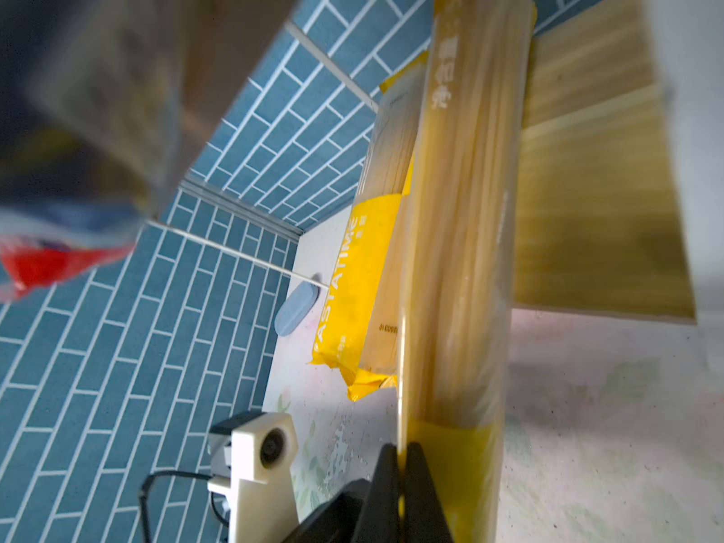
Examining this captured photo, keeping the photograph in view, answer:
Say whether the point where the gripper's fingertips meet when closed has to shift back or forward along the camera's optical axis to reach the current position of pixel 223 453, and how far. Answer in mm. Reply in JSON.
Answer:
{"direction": "forward", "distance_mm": 100}

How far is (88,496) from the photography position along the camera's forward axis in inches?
23.63

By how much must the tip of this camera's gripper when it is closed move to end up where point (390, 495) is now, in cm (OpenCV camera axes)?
(-0.3, -0.5, -2.2)

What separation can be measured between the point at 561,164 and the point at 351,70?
41.1 centimetres

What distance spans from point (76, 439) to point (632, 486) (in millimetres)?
837

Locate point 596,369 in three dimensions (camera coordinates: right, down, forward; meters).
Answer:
(0.218, 0.085, 0.259)

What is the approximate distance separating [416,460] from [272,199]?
0.836m

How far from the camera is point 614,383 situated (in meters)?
0.245

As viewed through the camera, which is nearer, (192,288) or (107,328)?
(107,328)

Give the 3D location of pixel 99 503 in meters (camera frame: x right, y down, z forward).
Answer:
(-0.477, 0.399, 0.607)

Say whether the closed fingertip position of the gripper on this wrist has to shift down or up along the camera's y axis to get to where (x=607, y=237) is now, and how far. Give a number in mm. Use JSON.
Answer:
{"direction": "up", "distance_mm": 71}

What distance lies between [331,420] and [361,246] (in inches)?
14.39

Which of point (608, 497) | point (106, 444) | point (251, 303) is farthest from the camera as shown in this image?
point (251, 303)

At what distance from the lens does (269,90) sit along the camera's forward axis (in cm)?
55.5

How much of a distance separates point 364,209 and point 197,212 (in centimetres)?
67.1

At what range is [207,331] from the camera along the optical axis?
0.781 metres

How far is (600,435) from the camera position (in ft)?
0.791

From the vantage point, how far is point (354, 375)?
9.31 inches

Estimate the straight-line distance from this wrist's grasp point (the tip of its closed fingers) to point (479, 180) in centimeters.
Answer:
8.6

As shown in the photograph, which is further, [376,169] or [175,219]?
[175,219]

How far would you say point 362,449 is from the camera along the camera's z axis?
0.453 m

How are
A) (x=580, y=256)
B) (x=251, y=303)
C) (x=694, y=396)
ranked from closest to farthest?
(x=580, y=256) < (x=694, y=396) < (x=251, y=303)

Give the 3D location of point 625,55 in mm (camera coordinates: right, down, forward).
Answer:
(158, -122, 172)

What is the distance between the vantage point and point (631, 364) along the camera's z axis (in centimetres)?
24.0

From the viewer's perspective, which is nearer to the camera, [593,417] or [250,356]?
[593,417]

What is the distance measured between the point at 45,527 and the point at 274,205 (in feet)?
2.331

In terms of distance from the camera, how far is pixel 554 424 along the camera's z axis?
27.1 cm
